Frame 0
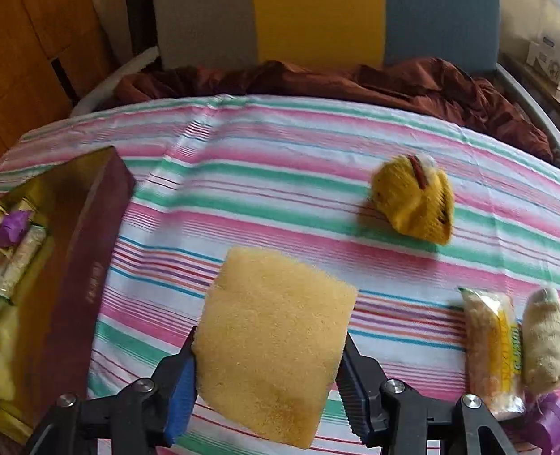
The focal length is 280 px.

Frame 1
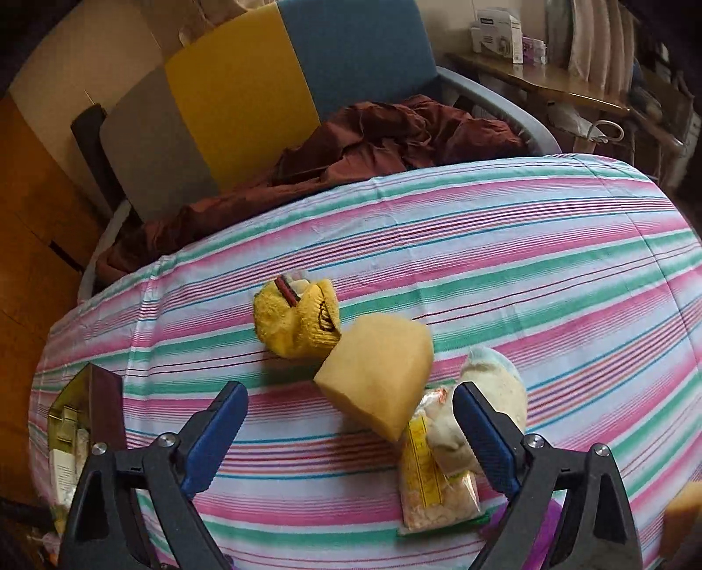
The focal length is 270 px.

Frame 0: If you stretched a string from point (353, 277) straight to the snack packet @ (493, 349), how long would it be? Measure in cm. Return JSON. {"result_cm": 11.5}
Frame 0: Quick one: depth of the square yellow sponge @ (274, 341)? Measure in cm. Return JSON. {"result_cm": 8.7}
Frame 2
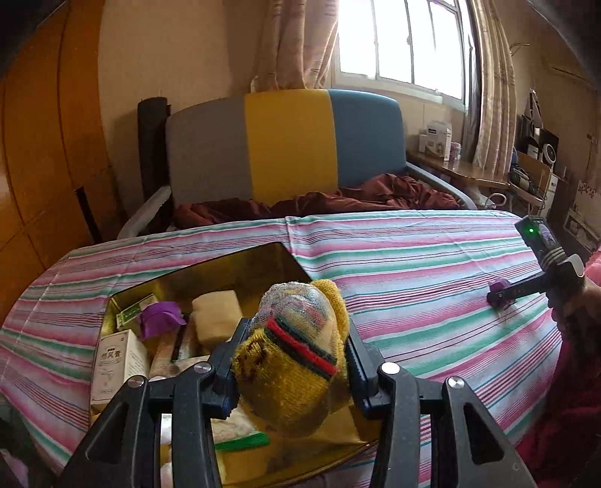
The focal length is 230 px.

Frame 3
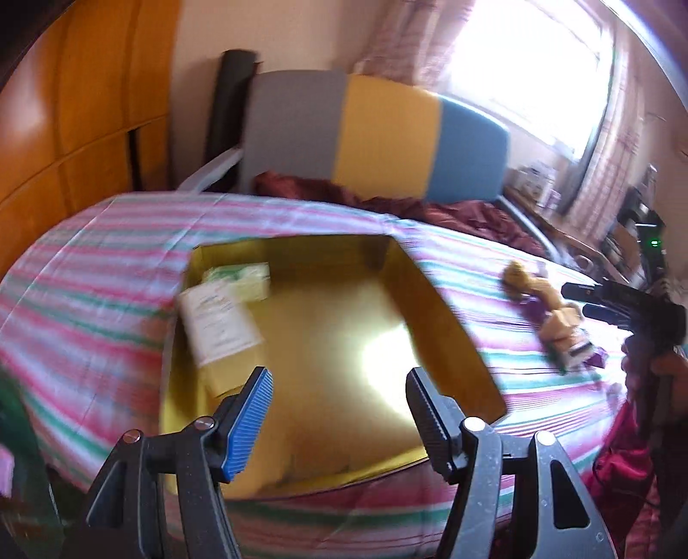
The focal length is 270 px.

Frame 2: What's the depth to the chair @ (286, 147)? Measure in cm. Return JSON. {"result_cm": 87.3}
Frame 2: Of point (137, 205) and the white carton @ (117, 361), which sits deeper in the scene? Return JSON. {"result": "point (137, 205)"}
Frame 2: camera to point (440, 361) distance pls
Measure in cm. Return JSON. {"result_cm": 20.7}
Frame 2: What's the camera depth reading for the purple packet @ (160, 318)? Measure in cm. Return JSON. {"result_cm": 22.6}
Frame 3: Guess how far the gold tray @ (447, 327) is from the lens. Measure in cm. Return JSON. {"result_cm": 26.3}
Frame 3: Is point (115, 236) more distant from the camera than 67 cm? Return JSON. {"result": false}
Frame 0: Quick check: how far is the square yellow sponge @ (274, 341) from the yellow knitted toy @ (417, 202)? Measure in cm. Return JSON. {"result_cm": 15.1}
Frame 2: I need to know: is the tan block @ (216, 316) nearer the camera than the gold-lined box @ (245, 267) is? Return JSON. {"result": true}
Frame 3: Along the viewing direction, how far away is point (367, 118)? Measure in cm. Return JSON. {"result_cm": 80.6}
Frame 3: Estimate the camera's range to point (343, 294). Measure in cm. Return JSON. {"result_cm": 32.7}
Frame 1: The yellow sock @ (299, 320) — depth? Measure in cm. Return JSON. {"result_cm": 18.1}
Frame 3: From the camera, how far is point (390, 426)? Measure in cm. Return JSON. {"result_cm": 21.3}
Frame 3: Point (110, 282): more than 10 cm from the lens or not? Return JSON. {"result": true}
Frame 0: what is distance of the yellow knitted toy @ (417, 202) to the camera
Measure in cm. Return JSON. {"result_cm": 18.3}
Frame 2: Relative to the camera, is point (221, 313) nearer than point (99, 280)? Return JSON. {"result": true}
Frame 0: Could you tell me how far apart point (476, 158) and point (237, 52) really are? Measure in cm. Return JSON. {"result_cm": 76.4}
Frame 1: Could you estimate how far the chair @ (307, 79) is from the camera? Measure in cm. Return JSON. {"result_cm": 51.8}
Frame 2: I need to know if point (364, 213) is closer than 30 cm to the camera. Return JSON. {"result": false}
